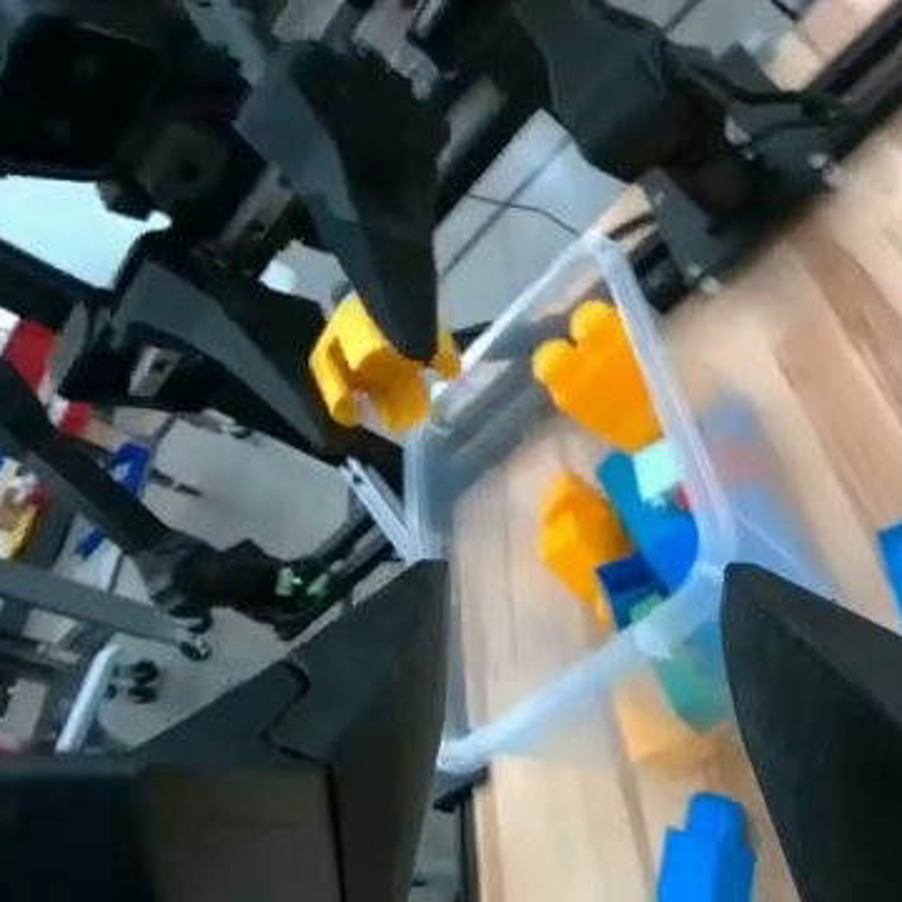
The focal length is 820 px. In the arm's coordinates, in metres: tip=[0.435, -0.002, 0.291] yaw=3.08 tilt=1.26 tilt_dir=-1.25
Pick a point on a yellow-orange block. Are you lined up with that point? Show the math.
Yellow-orange block: at (587, 367)
Spot straight below the gripper: right of the picture
Offset right in the picture ≈ -0.146 m
Offset up in the picture ≈ 0.291 m
Picture right, in the arm's axes = (cos(yaw), sin(yaw)) = (cos(3.08), sin(3.08)) = (-0.998, 0.062)
Picture up, in the arm's axes = (-sin(yaw), cos(yaw)) = (-0.062, -0.998)
Move = offset right × picture right + offset up × picture up = -0.146 × (-0.998, 0.062) + 0.291 × (-0.062, -0.998) = (0.128, -0.299) m
Target = tip + move = (0.435, -0.002) + (0.128, -0.299) = (0.563, -0.301) m
Distance to move = √(0.128² + (-0.299)²) = 0.325 m
Lined up (within 0.02 m)? 0.325 ≥ 0.02, so no
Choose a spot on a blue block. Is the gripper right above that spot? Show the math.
Blue block: at (707, 860)
Spot straight below the gripper: right of the picture
Offset right in the picture ≈ -0.181 m
Offset up in the picture ≈ 0.050 m
Picture right, in the arm's axes = (cos(yaw), sin(yaw)) = (cos(3.08), sin(3.08)) = (-0.998, 0.062)
Picture up, in the arm's axes = (-sin(yaw), cos(yaw)) = (-0.062, -0.998)
Move = offset right × picture right + offset up × picture up = -0.181 × (-0.998, 0.062) + 0.050 × (-0.062, -0.998) = (0.178, -0.061) m
Target = tip + move = (0.435, -0.002) + (0.178, -0.061) = (0.613, -0.063) m
Distance to move = √(0.178² + (-0.061)²) = 0.188 m
Lined up (within 0.02 m)? 0.188 ≥ 0.02, so no
